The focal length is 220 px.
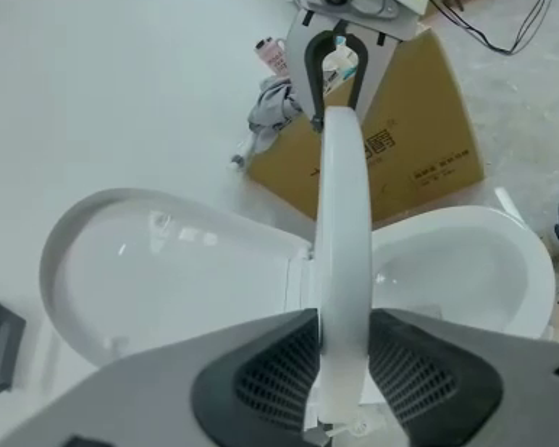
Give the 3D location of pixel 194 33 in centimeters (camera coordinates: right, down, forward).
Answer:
(-53.5, -100.6, 97.4)

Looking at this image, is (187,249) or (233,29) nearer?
(187,249)

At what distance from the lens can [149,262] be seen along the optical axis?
431mm

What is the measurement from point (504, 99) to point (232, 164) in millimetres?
1344

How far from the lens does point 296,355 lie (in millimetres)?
93

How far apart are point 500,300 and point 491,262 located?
0.090m

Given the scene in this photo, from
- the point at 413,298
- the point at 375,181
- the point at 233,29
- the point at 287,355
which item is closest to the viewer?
the point at 287,355

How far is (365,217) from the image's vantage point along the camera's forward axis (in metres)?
0.103

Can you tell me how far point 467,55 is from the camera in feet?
2.937

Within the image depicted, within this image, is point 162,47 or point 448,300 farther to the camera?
point 162,47

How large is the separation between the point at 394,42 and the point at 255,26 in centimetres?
190.5

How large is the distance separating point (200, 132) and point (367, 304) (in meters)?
0.930

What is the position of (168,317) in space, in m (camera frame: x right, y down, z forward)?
(-0.214, 0.175, 0.402)

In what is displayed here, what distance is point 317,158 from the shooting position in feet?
2.484

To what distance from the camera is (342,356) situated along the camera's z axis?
0.101 m

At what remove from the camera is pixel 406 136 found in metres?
0.586

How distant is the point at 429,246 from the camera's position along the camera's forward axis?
40.4cm

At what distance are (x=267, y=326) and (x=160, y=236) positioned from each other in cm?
44.0

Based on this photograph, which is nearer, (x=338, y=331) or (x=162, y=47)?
(x=338, y=331)

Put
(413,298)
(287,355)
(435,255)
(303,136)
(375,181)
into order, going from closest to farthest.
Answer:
(287,355) → (435,255) → (413,298) → (303,136) → (375,181)

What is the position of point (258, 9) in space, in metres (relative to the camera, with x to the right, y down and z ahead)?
(-0.331, -1.934, 1.533)

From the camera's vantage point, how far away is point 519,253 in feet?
0.719

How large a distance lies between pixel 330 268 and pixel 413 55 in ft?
2.017
